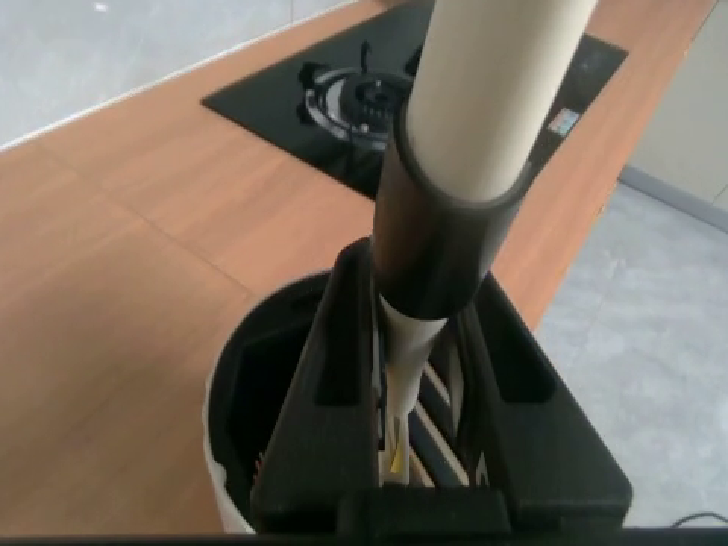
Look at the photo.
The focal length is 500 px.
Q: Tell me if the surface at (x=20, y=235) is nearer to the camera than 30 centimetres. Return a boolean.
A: False
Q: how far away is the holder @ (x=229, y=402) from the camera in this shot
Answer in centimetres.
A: About 19.6 centimetres.
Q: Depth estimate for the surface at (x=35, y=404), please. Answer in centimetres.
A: About 37.4 centimetres.
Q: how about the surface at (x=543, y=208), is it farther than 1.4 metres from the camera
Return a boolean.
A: False
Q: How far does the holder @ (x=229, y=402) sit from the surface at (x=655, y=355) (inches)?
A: About 62.8 inches.
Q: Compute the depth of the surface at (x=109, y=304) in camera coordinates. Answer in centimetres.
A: About 44.1 centimetres.
